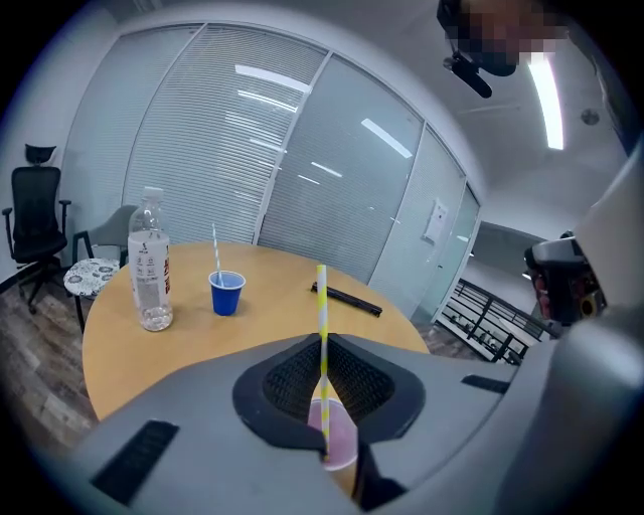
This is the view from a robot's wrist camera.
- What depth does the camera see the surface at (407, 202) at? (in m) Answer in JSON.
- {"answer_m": 1.301}
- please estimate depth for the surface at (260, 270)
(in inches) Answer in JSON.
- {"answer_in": 22.2}
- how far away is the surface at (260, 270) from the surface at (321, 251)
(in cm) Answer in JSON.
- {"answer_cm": 67.5}
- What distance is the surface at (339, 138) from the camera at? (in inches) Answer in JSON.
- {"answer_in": 36.4}
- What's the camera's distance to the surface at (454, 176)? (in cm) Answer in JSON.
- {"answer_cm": 142.4}
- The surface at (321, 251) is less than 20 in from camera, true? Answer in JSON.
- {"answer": false}
